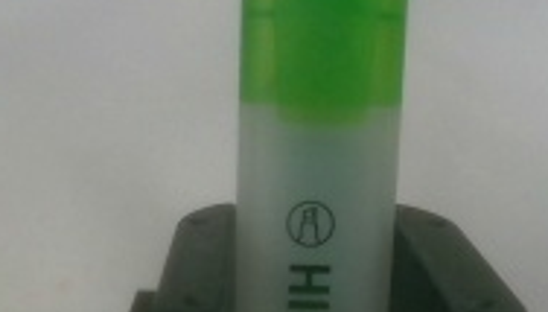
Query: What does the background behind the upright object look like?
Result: A plain, pale grey surface
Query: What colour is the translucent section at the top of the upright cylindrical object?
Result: It is bright green.
Query: Judge whether the highlighter located at [322, 225] lies more than 5in away from the camera. Return a boolean.
Result: False
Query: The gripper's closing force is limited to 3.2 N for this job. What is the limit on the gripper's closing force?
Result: 3.2 N
Query: Looking at this photo, is pixel [120, 208] farther from the camera than pixel [176, 65]? Return a boolean.
Result: False
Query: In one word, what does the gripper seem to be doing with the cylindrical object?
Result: Grasping
